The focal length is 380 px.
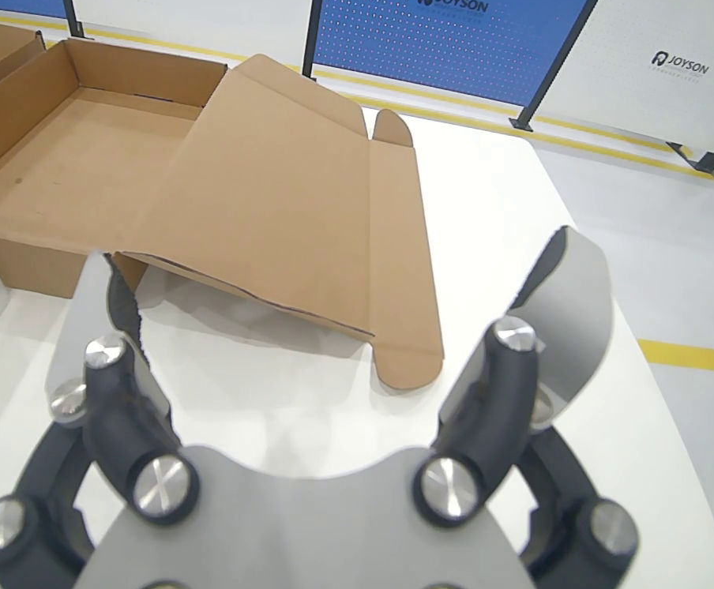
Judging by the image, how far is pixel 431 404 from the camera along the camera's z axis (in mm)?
310

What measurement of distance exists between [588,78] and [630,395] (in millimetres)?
2655

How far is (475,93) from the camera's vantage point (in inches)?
92.87

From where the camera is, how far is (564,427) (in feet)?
1.062

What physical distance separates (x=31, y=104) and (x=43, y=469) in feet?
1.595

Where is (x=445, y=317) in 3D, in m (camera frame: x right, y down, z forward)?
(0.080, 0.019, 0.360)

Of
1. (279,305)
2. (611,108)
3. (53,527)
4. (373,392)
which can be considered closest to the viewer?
(53,527)

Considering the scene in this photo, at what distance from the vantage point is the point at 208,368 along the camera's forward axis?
281 mm

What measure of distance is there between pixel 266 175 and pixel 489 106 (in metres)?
2.598

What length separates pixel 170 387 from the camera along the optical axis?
26.6 centimetres

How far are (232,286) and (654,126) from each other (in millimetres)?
3277

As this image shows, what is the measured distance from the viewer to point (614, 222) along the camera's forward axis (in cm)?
197.0

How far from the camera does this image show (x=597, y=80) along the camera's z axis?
7.403ft

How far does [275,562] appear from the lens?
5.7 cm

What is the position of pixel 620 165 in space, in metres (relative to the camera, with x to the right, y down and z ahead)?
(1.656, -0.802, 2.389)

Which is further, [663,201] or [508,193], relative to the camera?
[663,201]

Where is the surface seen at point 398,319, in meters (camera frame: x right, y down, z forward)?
(0.036, 0.021, 0.340)

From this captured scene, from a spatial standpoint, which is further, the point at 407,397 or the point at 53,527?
the point at 407,397

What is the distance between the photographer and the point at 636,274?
1.765 meters

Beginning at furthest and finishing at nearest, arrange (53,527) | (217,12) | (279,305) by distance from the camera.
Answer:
(217,12), (279,305), (53,527)

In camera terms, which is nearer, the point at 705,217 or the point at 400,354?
the point at 400,354

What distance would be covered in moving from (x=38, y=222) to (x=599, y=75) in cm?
292.2

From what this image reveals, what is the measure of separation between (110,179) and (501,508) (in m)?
0.440
